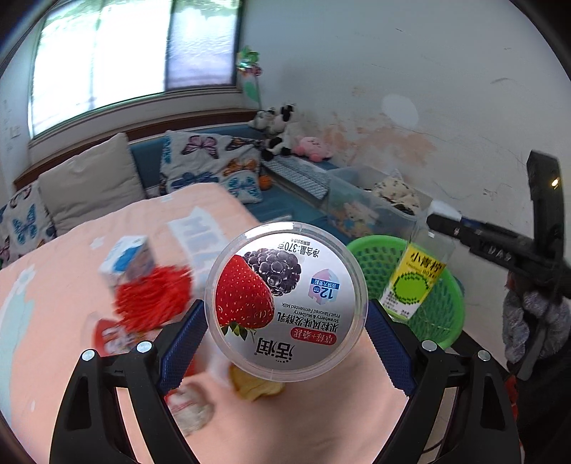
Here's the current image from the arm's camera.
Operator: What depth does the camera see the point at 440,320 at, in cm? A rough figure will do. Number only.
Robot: 34
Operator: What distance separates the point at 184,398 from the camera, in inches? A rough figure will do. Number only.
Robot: 7
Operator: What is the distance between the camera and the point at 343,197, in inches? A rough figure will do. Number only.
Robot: 35
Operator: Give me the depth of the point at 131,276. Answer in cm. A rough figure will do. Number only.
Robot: 19
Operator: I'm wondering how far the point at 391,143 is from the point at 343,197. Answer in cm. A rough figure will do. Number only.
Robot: 38
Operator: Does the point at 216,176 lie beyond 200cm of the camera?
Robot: No
